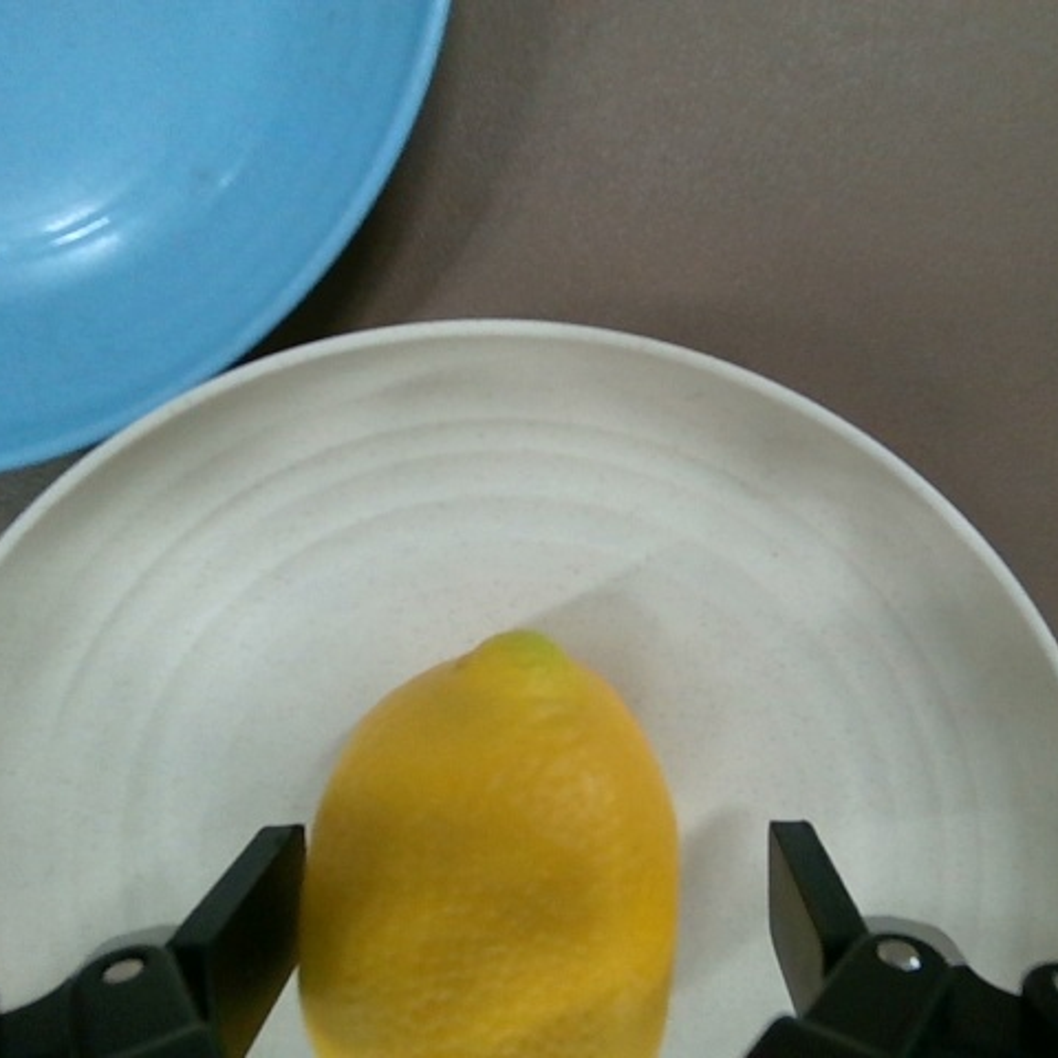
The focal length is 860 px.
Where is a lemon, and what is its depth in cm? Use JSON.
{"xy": [488, 909], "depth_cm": 12.5}
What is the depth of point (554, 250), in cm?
16.3
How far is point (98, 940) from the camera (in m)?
0.161
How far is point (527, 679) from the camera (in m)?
0.137
